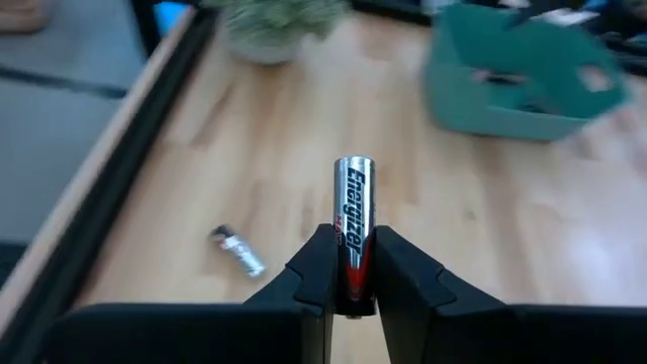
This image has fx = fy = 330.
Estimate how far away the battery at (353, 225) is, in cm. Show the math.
Actual size ≈ 4.8 cm
Edge pixels: (353, 156), (353, 317)
Apparent size = 317 − 156 = 161 px
Depth = focal length × actual size ÷ apparent size = 330 × 4.8 ÷ 161 = 9.8 cm
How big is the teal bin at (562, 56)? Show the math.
Actual size ≈ 21.3 cm
Edge pixels: (427, 62), (626, 92)
Apparent size = √((626 − 427)² + (92 − 62)²) = 201 px
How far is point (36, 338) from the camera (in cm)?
19.0
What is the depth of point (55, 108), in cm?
125.5
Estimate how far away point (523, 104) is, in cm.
42.9
